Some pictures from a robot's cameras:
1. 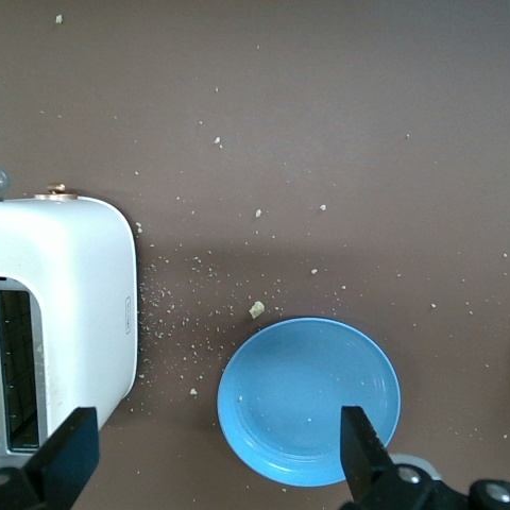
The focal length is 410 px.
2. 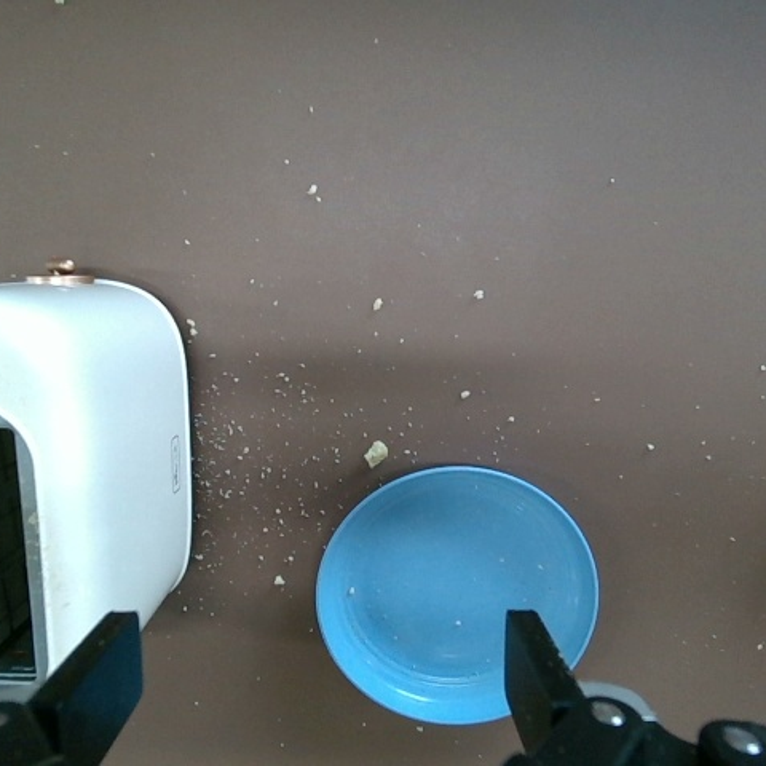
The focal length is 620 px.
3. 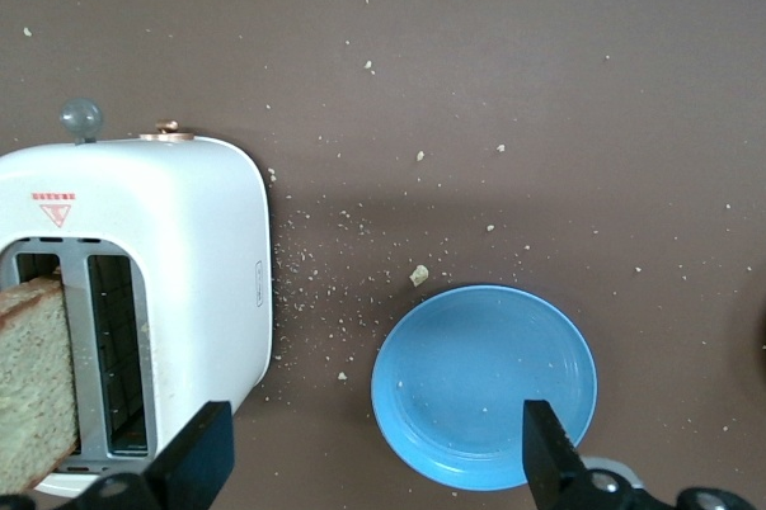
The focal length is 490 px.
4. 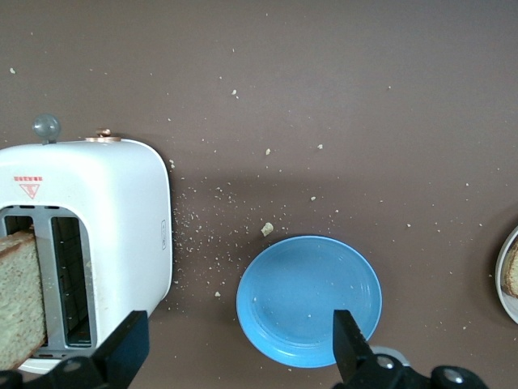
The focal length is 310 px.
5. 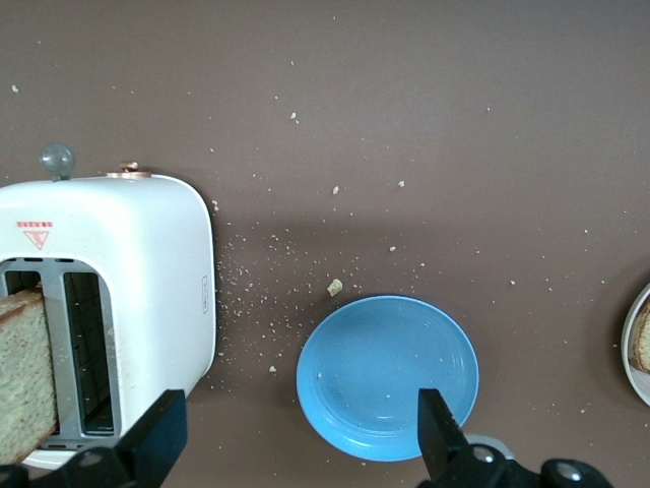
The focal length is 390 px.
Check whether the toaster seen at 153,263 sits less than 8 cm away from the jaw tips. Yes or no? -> no
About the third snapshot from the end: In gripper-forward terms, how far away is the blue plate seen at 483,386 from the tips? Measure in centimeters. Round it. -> 28 cm
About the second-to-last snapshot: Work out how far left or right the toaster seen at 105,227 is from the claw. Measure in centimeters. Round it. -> left 13 cm
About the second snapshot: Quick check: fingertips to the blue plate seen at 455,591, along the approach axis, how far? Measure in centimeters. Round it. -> 28 cm
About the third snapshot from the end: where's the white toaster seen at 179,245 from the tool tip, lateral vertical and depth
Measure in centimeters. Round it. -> left 12 cm, up 4 cm and forward 12 cm
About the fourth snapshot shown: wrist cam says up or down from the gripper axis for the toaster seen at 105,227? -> up
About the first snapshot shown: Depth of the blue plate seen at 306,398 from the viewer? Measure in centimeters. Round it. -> 46 cm
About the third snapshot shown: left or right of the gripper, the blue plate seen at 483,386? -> right
